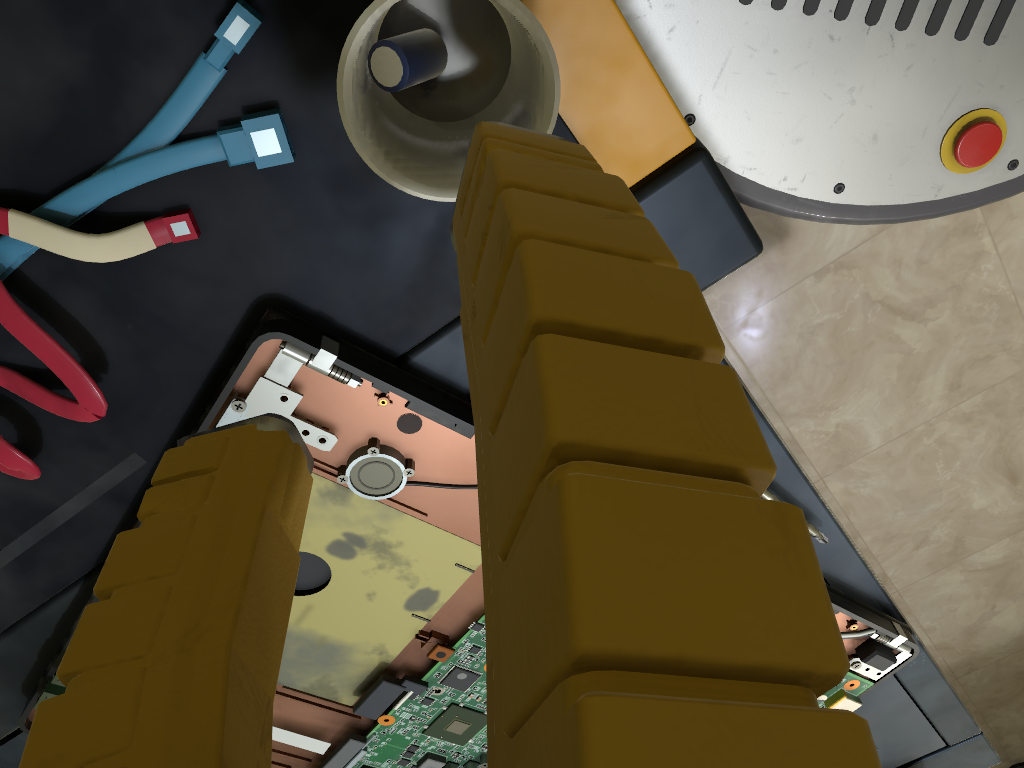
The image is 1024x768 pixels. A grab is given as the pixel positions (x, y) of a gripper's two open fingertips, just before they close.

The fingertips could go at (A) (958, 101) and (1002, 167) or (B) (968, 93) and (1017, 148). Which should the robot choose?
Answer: A

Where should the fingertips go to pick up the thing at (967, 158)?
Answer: [[944, 176], [1001, 105]]

